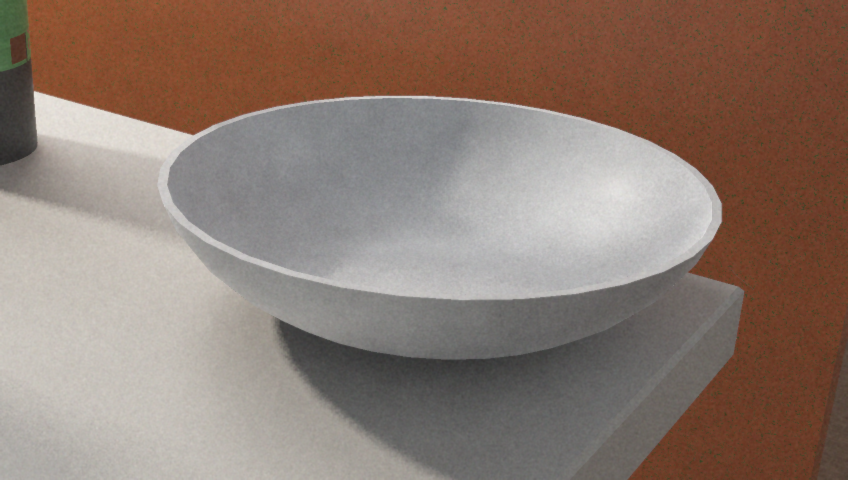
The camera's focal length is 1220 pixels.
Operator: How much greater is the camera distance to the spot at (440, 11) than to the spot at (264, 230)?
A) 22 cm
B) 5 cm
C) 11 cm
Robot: A
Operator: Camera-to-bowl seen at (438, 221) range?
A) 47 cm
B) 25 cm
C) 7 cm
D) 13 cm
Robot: A
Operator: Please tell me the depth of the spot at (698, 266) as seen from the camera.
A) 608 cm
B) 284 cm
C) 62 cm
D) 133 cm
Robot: C
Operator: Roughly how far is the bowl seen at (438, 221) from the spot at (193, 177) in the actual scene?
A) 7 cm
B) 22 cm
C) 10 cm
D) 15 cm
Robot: C
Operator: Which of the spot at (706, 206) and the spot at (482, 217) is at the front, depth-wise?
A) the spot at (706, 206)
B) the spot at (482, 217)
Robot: A
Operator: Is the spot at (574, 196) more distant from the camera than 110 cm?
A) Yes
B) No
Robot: B
